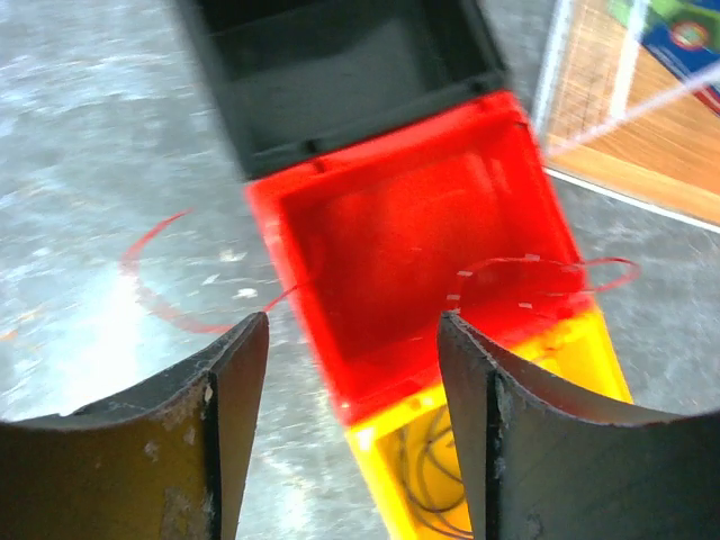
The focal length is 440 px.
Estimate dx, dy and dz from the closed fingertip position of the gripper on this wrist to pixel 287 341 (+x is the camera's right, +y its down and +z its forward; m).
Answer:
(-0.042, 0.026, 0.125)

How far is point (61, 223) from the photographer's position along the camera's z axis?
252 millimetres

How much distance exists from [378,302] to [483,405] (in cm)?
18.4

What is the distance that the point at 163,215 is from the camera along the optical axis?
0.860ft

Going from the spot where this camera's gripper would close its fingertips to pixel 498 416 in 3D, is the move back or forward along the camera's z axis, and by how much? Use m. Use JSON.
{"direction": "back", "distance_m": 0.061}

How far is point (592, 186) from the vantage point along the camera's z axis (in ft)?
1.02

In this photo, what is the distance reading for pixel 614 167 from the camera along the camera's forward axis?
306mm

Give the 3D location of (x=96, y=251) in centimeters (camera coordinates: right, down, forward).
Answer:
(-15.3, -1.1, 25.5)

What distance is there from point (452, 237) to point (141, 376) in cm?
21.2

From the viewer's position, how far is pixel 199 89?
26.8 centimetres

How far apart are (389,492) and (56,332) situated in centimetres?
20.5

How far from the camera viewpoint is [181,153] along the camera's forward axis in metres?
0.27

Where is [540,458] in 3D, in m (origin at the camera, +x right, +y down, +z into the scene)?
(0.029, 0.030, 0.069)

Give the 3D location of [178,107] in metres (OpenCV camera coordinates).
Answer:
(-0.109, -0.099, 0.265)

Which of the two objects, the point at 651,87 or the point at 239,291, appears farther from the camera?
the point at 651,87

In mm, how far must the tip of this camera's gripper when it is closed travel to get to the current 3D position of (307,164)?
87

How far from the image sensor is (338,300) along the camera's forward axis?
27.7 cm

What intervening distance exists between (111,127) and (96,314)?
110 mm

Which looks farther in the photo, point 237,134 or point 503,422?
point 237,134

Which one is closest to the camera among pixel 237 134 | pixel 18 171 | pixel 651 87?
pixel 237 134

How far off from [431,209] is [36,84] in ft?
0.81

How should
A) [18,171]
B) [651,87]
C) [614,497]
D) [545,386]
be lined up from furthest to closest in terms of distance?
[651,87] → [18,171] → [545,386] → [614,497]

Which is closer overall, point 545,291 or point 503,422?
point 503,422

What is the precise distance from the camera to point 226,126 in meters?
0.19

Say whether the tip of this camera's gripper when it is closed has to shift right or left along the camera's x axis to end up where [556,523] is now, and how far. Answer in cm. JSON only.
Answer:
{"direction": "right", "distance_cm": 3.4}

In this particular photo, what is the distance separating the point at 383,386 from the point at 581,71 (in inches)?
10.25

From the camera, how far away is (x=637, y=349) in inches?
12.64
